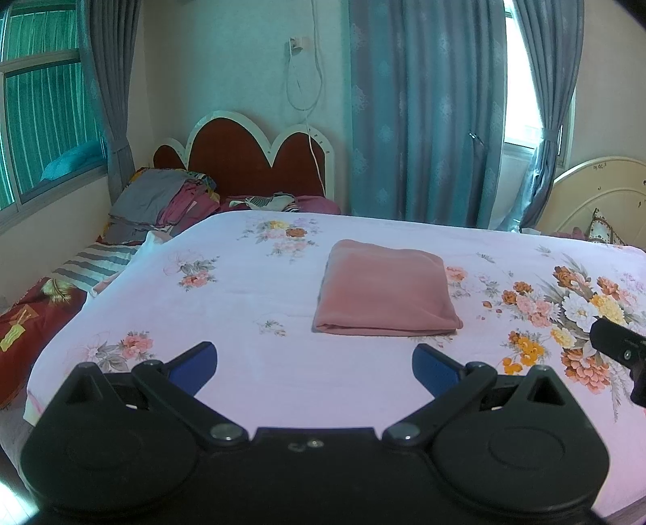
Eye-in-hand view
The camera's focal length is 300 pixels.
Prompt: Please determine how far apart pixel (333, 47) and pixel (407, 360) are. (Unit: feet)
Response: ~5.6 ft.

Prompt: Depth of pixel (407, 360) from the viewer? (Unit: feet)
Response: ~1.4 ft.

Prompt: Tell me the distance from the viewpoint to pixel (415, 141). (Unit: feet)
Response: ~4.8 ft.

Prompt: distance camera pixel (288, 75)
(Unit: feet)
Response: ~5.0 ft.

Prompt: the depth at pixel (112, 160)? (Unit: feet)
Response: ~5.3 ft.

